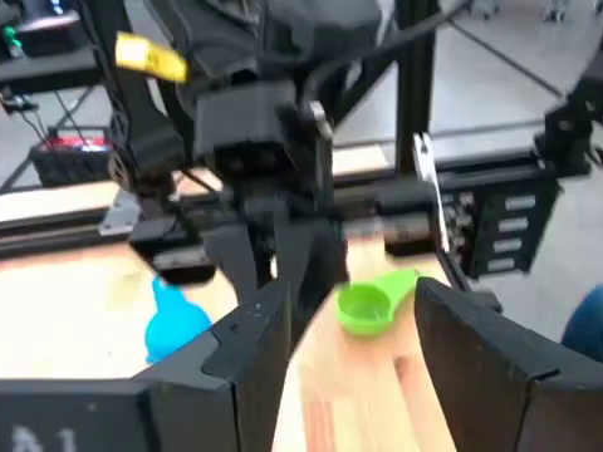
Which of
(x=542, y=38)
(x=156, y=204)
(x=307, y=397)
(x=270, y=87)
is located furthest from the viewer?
(x=542, y=38)

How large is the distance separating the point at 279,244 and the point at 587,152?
1.848 feet

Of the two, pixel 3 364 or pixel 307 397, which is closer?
pixel 307 397

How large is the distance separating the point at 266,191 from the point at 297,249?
1.61 inches

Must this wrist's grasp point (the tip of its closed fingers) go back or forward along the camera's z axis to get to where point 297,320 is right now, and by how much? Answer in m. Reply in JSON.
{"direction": "forward", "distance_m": 0.100}

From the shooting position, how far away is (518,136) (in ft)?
7.299

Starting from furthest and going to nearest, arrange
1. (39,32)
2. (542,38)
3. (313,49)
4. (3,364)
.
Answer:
(542,38), (39,32), (3,364), (313,49)

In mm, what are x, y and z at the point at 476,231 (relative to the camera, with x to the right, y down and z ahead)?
(273, 9, 621)

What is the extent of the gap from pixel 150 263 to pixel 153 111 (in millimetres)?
298

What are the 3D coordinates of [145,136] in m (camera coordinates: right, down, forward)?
(-0.188, -0.108, 0.497)

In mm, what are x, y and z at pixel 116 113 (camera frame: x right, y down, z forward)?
(-217, -131, 484)

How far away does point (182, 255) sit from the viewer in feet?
0.822

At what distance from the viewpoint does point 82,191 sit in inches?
27.03

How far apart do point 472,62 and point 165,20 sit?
346.2 centimetres

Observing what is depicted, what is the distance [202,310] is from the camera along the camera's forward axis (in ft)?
1.403

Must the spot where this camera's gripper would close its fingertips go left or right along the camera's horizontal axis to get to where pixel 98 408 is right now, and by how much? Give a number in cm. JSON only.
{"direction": "left", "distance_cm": 3.2}

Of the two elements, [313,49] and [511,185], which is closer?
[313,49]

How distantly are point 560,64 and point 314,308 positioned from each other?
140.31 inches

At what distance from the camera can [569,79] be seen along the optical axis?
2.730m

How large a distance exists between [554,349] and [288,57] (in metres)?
0.208

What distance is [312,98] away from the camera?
0.769ft

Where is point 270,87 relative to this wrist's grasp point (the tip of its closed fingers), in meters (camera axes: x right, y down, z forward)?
(-0.029, -0.087, 0.088)

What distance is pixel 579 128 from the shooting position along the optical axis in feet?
1.759

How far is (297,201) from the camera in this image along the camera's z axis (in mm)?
221

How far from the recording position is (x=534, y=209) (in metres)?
0.598

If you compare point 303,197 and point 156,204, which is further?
point 156,204

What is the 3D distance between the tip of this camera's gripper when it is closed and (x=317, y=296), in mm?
115
